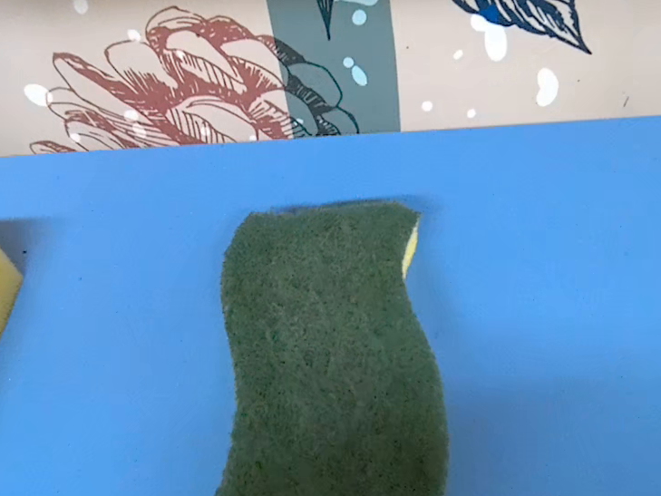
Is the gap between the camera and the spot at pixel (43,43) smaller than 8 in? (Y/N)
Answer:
N
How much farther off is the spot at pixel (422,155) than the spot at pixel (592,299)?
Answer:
roughly 2.2 in
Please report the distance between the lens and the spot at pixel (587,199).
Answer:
roughly 9.8 in
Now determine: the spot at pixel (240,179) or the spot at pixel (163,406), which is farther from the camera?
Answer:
the spot at pixel (240,179)
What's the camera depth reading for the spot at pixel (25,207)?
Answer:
roughly 11.5 in
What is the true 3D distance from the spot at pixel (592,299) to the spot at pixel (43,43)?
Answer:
roughly 16.5 in
